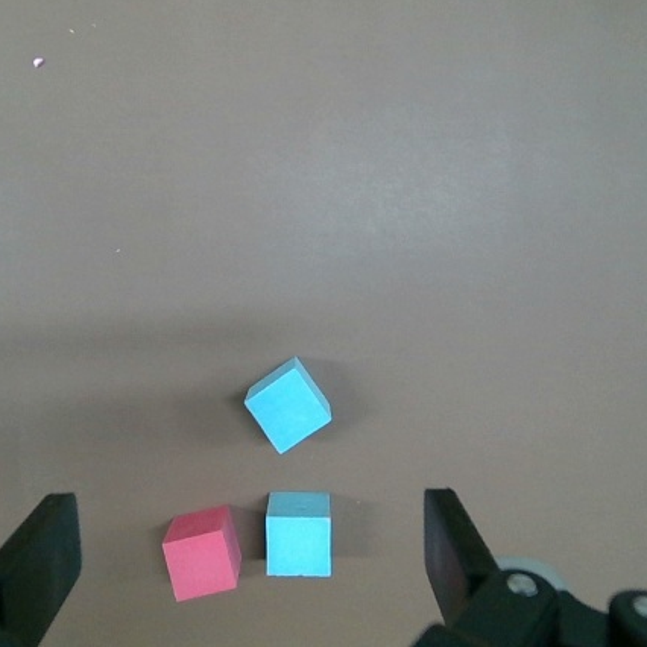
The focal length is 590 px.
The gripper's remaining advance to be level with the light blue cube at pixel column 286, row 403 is 37.4 centimeters.
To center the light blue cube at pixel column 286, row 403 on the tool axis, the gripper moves 0.9 centimeters to the right and 9.4 centimeters down.
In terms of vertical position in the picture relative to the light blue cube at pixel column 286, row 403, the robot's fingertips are further down.
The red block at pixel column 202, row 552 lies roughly 44.4 centimeters from the fingertips.
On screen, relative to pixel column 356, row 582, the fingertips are higher.
